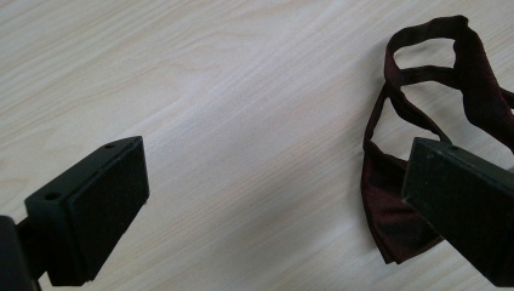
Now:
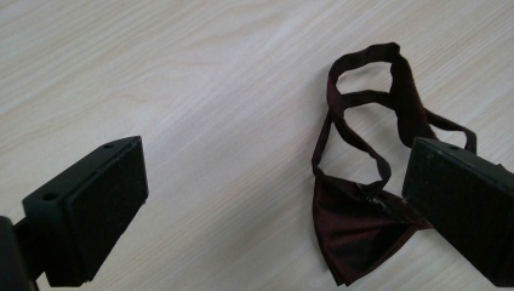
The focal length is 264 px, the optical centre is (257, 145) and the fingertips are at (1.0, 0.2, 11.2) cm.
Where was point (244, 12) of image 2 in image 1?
out of view
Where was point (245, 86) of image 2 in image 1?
[295, 59]
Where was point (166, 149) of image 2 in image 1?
[213, 118]
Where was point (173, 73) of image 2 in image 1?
[222, 44]
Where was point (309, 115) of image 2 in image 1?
[361, 91]
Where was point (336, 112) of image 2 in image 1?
[393, 86]
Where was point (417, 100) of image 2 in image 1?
[489, 74]
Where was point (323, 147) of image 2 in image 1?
[375, 123]
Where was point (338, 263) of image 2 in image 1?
[389, 241]
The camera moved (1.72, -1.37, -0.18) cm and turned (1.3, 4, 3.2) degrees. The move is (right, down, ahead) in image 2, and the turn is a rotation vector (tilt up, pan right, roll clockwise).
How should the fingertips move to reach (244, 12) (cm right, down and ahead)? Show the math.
In image 1: out of view, so can't triangulate
Estimated depth ≈ 18.5 cm
Right of the camera = (x − centre x) × depth ÷ focal length = (244 − 257) × 18.5 ÷ 264 = -0.9 cm
Down from the camera = (y − centre y) × depth ÷ focal length = (12 − 145) × 18.5 ÷ 264 = -9.3 cm
Offset = (right, down, depth) − fingertips = (-0.9, -9.3, 18.5) − (1.0, 0.2, 11.2) = (-1.9, -9.5, 7.3) cm
Between the fingers? no
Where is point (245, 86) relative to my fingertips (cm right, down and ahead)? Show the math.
In image 1: (295, 59)
Lens distortion: small
Corrected for the turn = (295, 59) rotated by (-1.3, -4, -3.2) degrees = (272, 65)
Parallax in x = 272 − 245 = 27 px
Pixels from centre = 272 − 257 = 15 px
Depth = (focal length × move right − pixels from centre × move ahead) ÷ parallax = (264 × 1.72 − 15 × (-0.18)) ÷ 27 = (454.08 − (-2.7)) ÷ 27 = 456.78 ÷ 27 = 16.9 cm
Right of the camera = (x − centre x) × depth ÷ focal length = (245 − 257) × 16.9 ÷ 264 = -0.8 cm
Down from the camera = (y − centre y) × depth ÷ focal length = (86 − 145) × 16.9 ÷ 264 = -3.8 cm
Offset = (right, down, depth) − fingertips = (-0.8, -3.8, 16.9) − (1.0, 0.2, 11.2) = (-1.8, -4.0, 5.7) cm
Between the fingers? no
